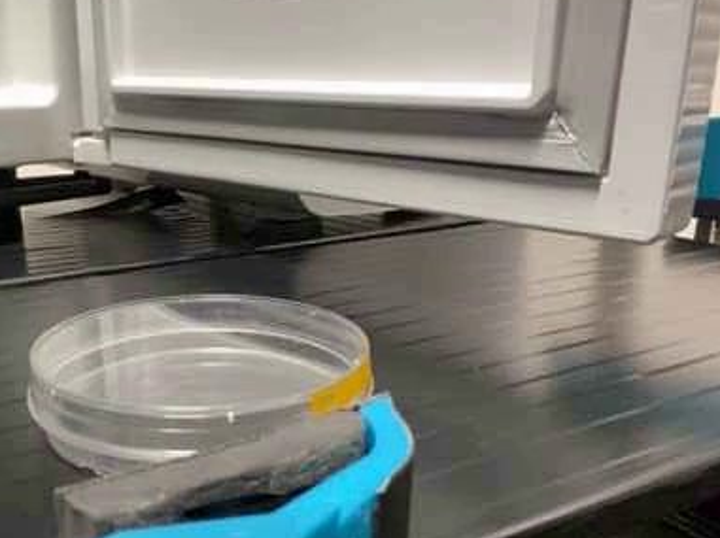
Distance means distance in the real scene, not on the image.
The estimated distance from the spot at pixel [246, 0] to the spot at pixel [399, 51] is 9.1 centimeters.
Looking at the spot at pixel [246, 0] and the spot at pixel [681, 393], the camera sits closer to the spot at pixel [681, 393].
The distance from the camera to the spot at pixel [554, 110] is 28.9 centimeters.
Going straight from the spot at pixel [681, 393] to the spot at pixel [609, 520] covers 7.2 centimeters.
